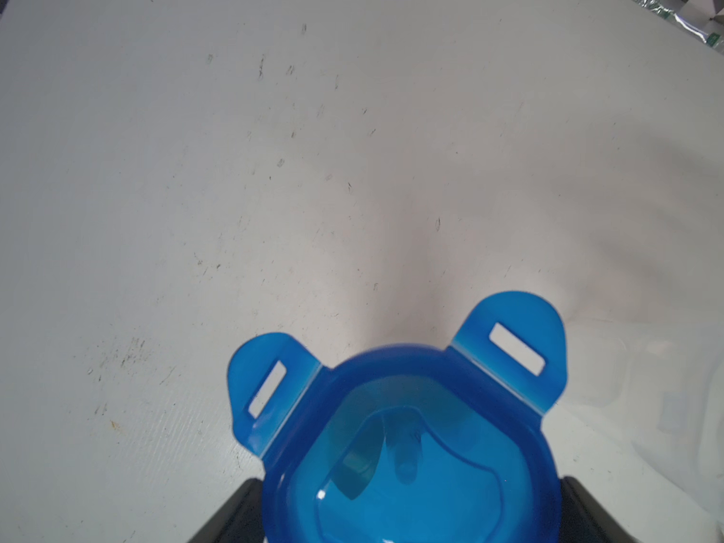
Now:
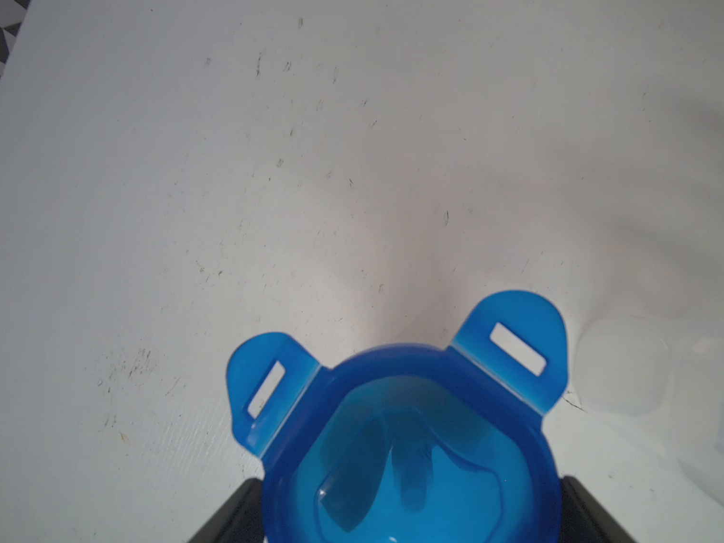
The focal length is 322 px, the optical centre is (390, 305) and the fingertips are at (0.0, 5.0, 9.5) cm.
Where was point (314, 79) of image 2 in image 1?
[316, 84]
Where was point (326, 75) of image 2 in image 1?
[328, 81]
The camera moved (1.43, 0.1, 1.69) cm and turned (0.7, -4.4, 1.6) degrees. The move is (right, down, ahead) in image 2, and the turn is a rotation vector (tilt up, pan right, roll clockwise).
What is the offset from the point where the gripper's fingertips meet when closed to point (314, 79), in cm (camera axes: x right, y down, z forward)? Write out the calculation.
Same point in image 1: (316, 84)
Lens distortion: small
With the camera's turn undone = (316, 84) rotated by (-0.7, 4.4, -1.6) degrees = (336, 95)
Disparity in x = 336 - 314 = 22 px
Pixels from centre = 336 - 390 = -54 px
Depth = (focal length * move right - pixels from centre * move ahead) / disparity = (322 * 1.43 - (-54) * 1.69) / 22 = (460.46 - (-91.26)) / 22 = 551.72 / 22 = 25.1 cm
Right of the camera: about -5.9 cm
Down from the camera: about -16.6 cm
Offset = (right, down, depth) - fingertips = (-5.9, -16.6, 25.1) - (0.0, 5.0, 9.5) = (-5.9, -21.6, 15.6) cm
Between the fingers? no
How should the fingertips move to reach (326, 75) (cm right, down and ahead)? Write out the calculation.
Same point in image 1: (328, 81)
Lens distortion: small
With the camera's turn undone = (328, 81) rotated by (-0.7, 4.4, -1.6) degrees = (348, 91)
Disparity in x = 348 - 326 = 22 px
Pixels from centre = 348 - 390 = -42 px
Depth = (focal length * move right - pixels from centre * move ahead) / disparity = (322 * 1.43 - (-42) * 1.69) / 22 = (460.46 - (-70.98)) / 22 = 531.44 / 22 = 24.2 cm
Right of the camera: about -4.8 cm
Down from the camera: about -16.3 cm
Offset = (right, down, depth) - fingertips = (-4.8, -16.3, 24.2) - (0.0, 5.0, 9.5) = (-4.8, -21.3, 14.7) cm
Between the fingers? no
